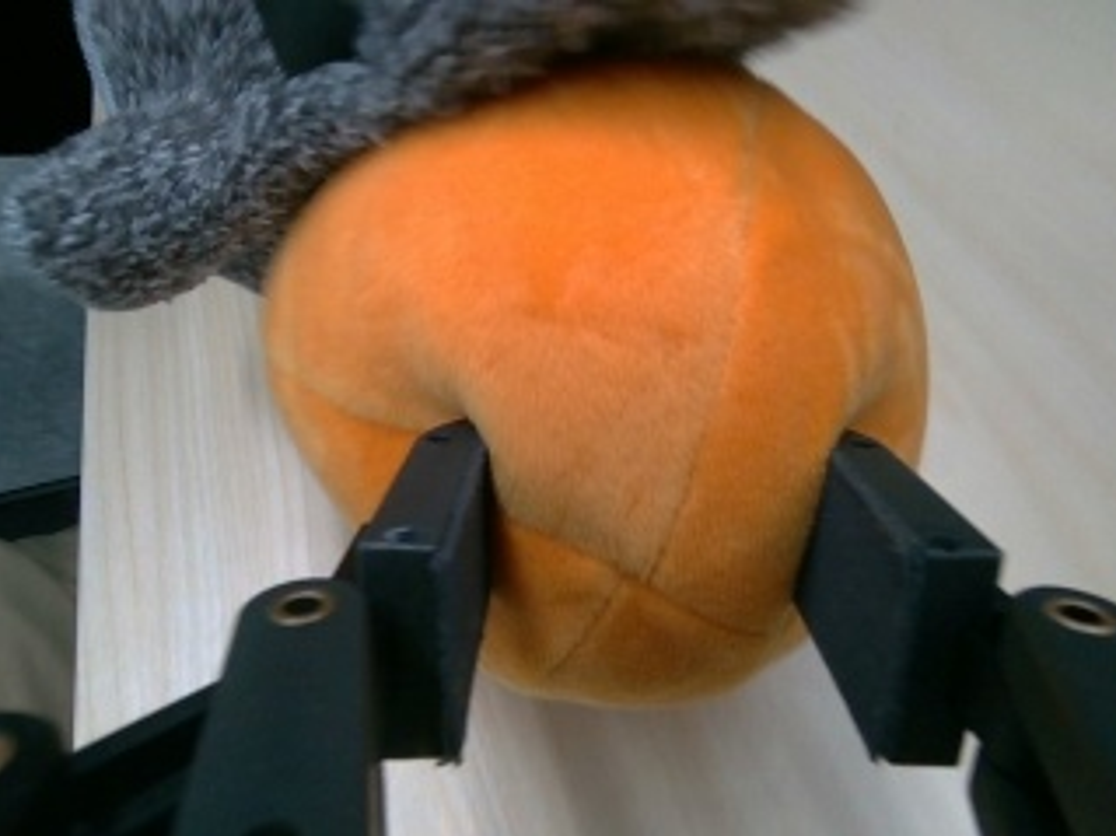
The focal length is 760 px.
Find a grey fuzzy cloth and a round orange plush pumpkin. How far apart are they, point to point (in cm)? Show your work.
Grey fuzzy cloth: pixel (155, 204), depth ≈ 12.2 cm
Round orange plush pumpkin: pixel (599, 271), depth ≈ 8.2 cm
Gap across the image ≈ 7.2 cm
Depth gap = 12.2 − 8.2 = 4.0 cm
Total distance = √(gap across the image² + depth gap²) = √(7.2² + 4.0²) = 8.2 cm
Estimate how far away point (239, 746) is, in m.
0.051
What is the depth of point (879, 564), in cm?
7.4
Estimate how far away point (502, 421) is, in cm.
8.4
